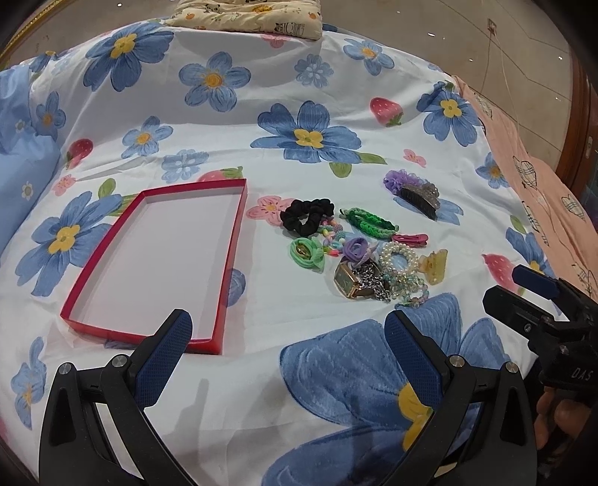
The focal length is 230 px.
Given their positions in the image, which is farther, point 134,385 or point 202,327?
point 202,327

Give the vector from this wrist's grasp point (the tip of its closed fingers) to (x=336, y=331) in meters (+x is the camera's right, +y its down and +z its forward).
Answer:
(0.039, 0.035, 0.045)

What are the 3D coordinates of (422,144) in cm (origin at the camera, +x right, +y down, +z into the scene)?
(41.1, -31.2, 57.3)

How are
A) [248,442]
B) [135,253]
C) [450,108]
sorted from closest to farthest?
[248,442], [135,253], [450,108]

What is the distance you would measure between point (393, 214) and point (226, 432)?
0.36 meters

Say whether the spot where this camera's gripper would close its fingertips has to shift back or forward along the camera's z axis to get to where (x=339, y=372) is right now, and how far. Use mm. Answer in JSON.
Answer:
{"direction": "forward", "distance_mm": 24}

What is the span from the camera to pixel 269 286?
0.798 ft

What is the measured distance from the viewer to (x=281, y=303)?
0.748ft

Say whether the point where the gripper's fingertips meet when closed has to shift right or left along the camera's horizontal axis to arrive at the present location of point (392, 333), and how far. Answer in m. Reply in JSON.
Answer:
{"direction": "right", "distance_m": 0.051}

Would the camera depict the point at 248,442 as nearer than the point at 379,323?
Yes

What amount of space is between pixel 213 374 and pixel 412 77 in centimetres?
89.1

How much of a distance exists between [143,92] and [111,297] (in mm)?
510

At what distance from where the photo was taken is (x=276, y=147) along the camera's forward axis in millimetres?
501

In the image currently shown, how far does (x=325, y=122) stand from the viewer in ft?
1.89

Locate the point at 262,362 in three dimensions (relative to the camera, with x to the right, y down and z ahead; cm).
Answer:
(-1.9, 8.5, 15.3)

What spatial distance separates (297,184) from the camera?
39.9 cm

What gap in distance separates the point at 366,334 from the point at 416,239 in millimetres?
196

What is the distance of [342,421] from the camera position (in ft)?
0.43

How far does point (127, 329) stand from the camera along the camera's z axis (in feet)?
0.63

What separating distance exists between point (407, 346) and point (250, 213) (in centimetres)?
29.9

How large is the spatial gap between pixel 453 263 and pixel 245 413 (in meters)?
0.32

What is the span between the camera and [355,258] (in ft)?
0.84

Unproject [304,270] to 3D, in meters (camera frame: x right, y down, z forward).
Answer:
(0.019, 0.028, 0.265)

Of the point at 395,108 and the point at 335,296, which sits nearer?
the point at 335,296

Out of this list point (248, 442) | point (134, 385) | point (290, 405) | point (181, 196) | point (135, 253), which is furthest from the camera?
point (181, 196)

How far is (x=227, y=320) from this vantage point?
8.24 inches

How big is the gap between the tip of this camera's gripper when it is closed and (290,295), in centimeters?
10.8
